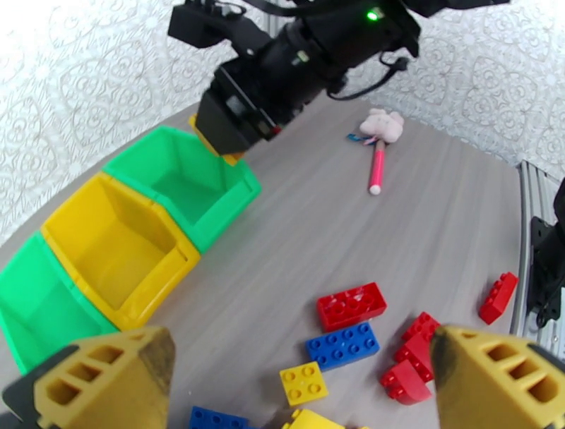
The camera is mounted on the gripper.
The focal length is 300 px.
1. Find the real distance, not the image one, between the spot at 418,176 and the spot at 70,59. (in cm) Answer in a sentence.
The vector from the spot at 418,176 to the spot at 70,59 has a length of 63.8 centimetres.
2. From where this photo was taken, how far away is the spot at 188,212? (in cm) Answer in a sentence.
The picture puts the spot at 188,212 at a depth of 37.4 centimetres.
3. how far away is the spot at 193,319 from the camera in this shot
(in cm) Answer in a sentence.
The spot at 193,319 lies at roughly 27.4 centimetres from the camera.
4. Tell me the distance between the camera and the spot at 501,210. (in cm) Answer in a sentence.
Measured from the camera, the spot at 501,210 is 39.9 centimetres away.
